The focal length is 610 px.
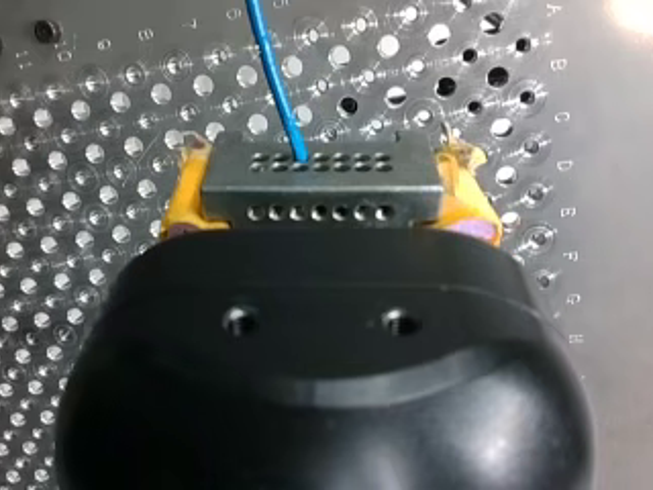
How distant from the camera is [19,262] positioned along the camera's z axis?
1.020 feet

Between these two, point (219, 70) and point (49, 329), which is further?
point (49, 329)

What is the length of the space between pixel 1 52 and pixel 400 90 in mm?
180

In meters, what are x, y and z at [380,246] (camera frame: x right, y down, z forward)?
(0.008, 0.000, 0.094)

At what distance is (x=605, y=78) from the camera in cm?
24.5

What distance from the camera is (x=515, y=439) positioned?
72 mm

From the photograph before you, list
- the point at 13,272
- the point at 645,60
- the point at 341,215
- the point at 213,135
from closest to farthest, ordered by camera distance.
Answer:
the point at 341,215
the point at 645,60
the point at 213,135
the point at 13,272

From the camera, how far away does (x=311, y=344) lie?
74 millimetres

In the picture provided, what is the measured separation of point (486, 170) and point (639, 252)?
74mm

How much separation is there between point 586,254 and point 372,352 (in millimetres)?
224

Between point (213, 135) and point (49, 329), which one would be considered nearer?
point (213, 135)

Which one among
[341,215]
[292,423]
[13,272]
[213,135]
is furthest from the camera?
[13,272]

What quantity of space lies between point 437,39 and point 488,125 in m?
0.04

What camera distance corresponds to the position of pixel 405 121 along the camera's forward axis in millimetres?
260

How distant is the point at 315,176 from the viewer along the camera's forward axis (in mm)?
122

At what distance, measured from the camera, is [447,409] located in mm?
71

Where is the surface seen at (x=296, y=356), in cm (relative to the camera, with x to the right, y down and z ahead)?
(-0.4, 1.3, 7.3)

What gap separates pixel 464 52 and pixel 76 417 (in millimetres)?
216

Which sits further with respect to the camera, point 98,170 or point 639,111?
point 98,170

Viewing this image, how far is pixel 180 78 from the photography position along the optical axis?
0.873ft

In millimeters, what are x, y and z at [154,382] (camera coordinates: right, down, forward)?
(-21, 17, 72)

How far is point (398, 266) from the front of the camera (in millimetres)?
89
